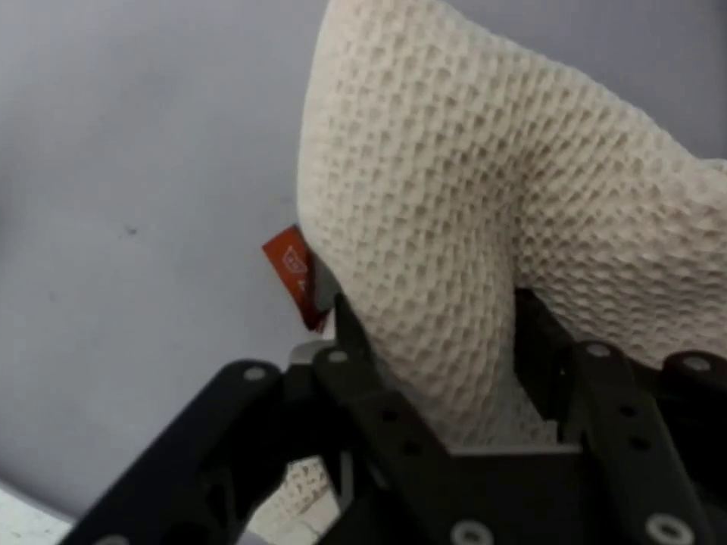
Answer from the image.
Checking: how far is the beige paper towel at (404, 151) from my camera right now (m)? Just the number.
0.129
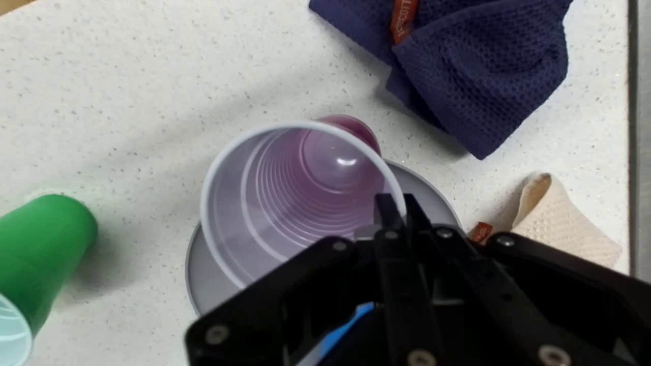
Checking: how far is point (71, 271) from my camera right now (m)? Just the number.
0.289
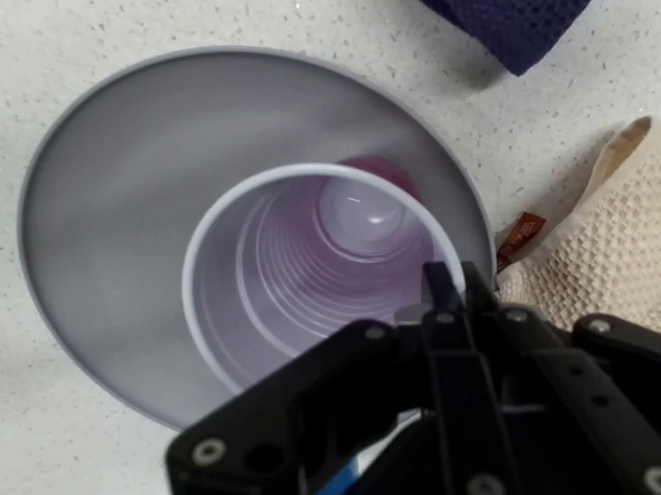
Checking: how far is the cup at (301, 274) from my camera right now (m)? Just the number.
0.228
